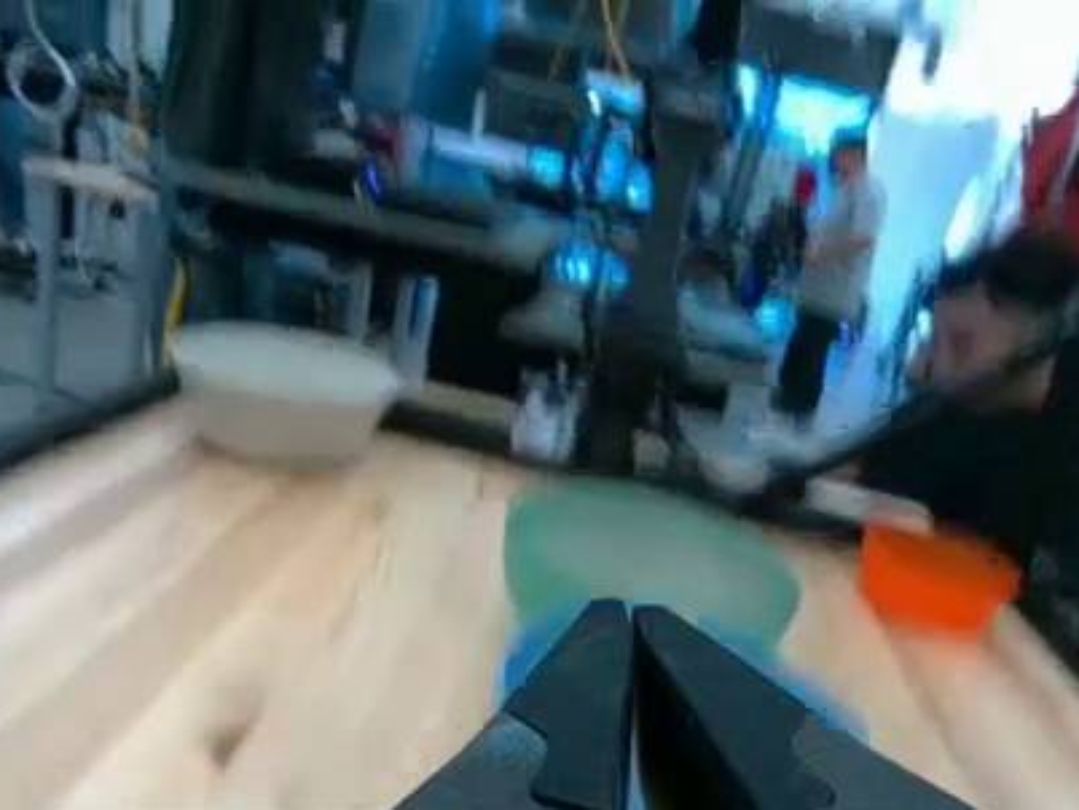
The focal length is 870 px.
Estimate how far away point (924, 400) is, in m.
0.73
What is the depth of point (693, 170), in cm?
78.1
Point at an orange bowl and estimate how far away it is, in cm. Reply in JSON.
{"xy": [938, 580], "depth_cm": 64.2}
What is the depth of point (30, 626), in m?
0.40
